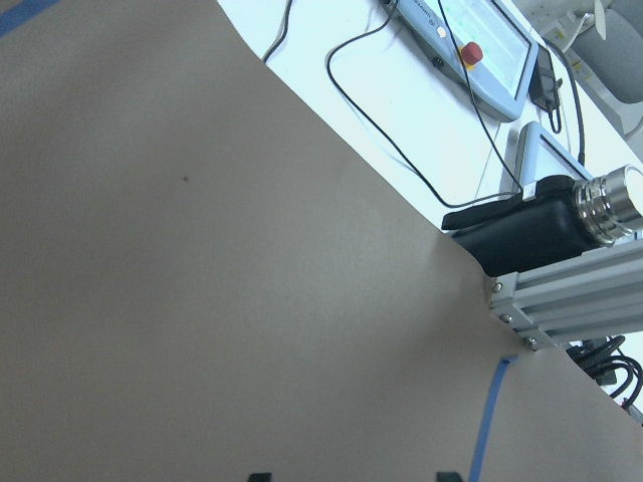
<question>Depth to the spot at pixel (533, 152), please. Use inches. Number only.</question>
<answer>26.3</answer>
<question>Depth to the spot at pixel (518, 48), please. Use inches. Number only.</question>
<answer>29.5</answer>
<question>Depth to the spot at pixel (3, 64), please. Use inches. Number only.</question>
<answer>9.4</answer>
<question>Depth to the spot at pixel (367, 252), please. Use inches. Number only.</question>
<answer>13.3</answer>
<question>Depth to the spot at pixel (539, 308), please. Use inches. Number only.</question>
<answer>14.5</answer>
